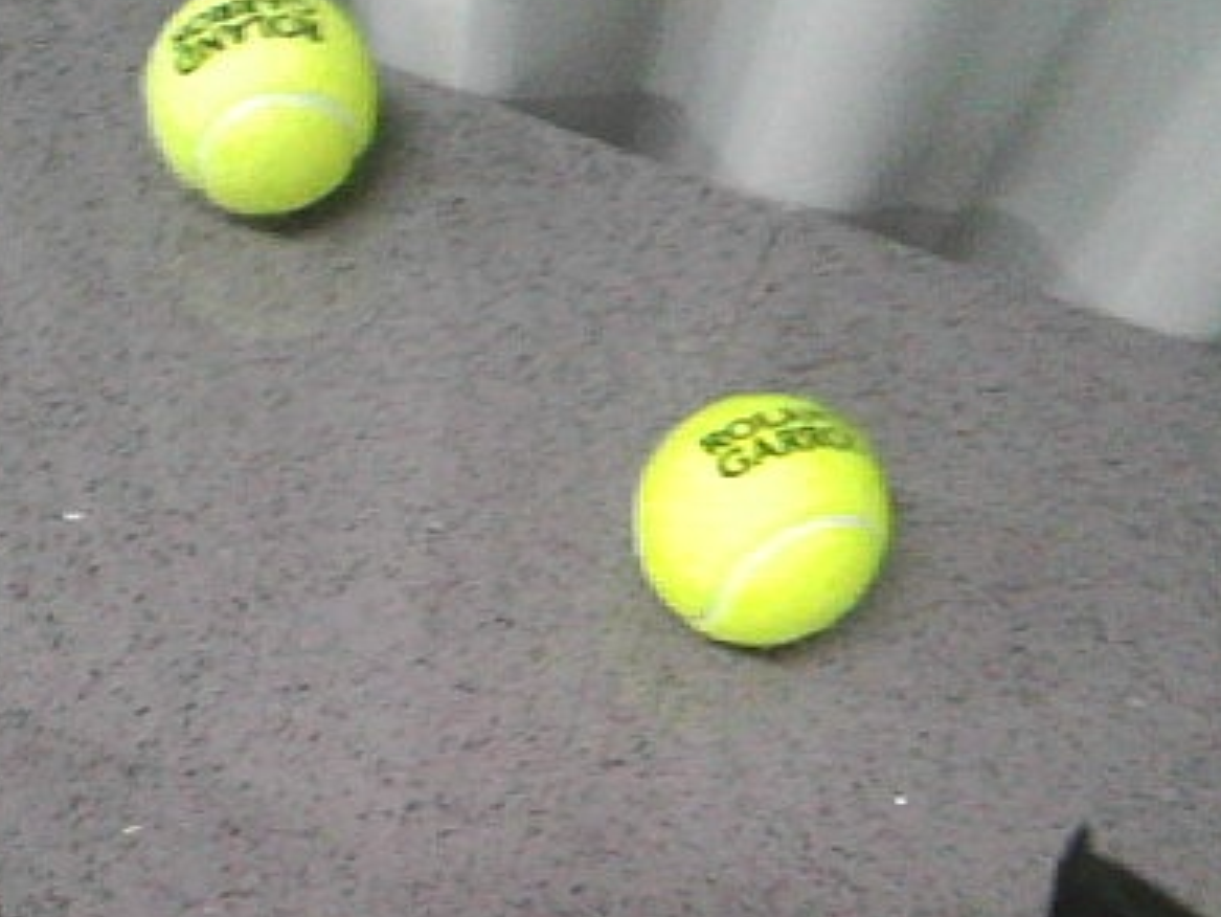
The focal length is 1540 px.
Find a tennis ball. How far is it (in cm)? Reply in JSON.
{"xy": [258, 76], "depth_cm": 44.6}
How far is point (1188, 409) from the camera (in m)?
0.500
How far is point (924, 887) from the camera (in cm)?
41.2
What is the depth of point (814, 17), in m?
0.472
